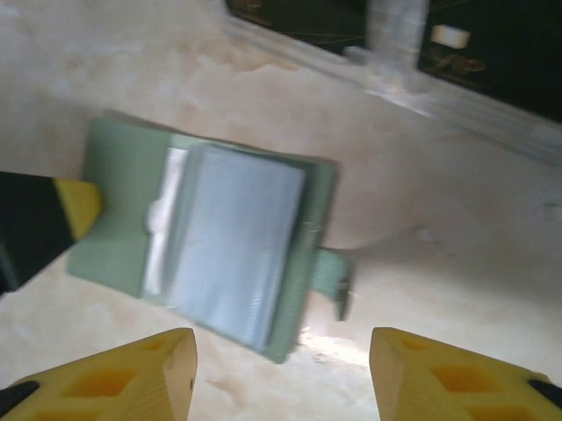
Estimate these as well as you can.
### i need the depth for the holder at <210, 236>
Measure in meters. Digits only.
0.199

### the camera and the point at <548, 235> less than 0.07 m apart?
No.

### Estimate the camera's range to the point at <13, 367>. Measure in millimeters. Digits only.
270

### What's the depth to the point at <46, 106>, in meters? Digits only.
0.252

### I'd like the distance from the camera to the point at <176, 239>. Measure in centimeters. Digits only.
20.9

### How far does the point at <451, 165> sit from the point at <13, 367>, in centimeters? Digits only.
34.1

